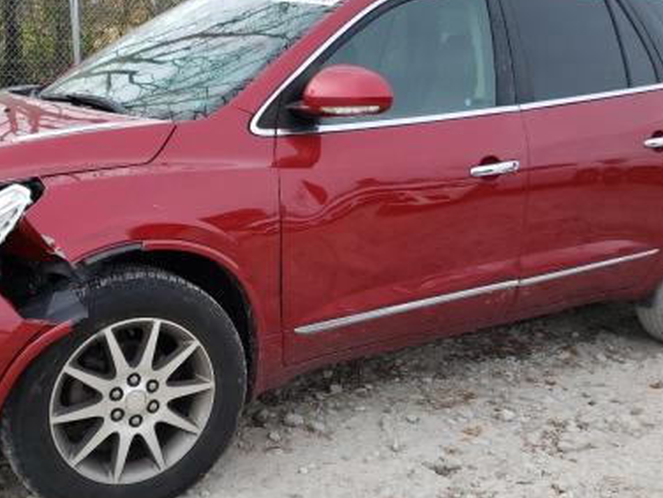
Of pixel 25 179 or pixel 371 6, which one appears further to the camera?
pixel 371 6

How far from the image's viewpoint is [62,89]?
3.76 m

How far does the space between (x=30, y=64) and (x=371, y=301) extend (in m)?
7.75

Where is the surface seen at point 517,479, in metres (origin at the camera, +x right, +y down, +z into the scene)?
(0.66, 0.82, 3.33)

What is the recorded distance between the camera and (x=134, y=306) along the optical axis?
9.00ft

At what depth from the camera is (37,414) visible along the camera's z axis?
2650 mm

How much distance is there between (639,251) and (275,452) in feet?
6.38

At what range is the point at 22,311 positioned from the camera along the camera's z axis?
8.44ft

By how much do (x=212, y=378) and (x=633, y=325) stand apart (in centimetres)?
279

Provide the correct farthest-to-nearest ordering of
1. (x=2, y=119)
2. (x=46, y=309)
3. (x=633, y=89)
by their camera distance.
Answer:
(x=633, y=89) → (x=2, y=119) → (x=46, y=309)

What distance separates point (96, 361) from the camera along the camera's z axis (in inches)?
111

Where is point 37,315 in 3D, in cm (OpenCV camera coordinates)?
(-84, 19, 258)

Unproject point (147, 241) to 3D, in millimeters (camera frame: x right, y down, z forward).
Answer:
(-561, -24, 2772)

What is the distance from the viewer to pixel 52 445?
270 cm

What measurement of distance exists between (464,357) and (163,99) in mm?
2001

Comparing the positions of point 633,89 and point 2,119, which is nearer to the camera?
point 2,119

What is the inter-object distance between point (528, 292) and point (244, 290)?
1397 millimetres

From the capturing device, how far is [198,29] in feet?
12.2

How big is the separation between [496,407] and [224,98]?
177 centimetres

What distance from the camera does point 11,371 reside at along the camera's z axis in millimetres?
2566

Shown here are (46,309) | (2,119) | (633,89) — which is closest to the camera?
(46,309)

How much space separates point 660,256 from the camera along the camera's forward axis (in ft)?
14.4
